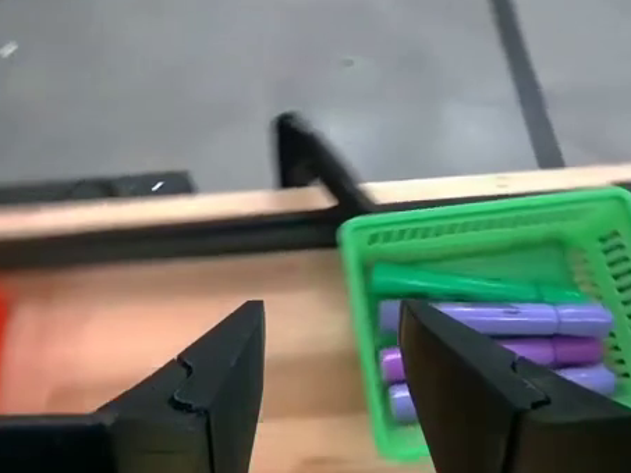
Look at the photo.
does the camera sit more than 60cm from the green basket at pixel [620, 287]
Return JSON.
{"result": false}
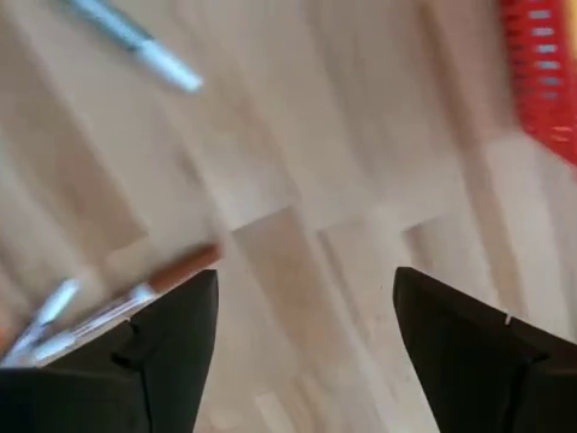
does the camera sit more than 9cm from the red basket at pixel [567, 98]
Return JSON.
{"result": true}
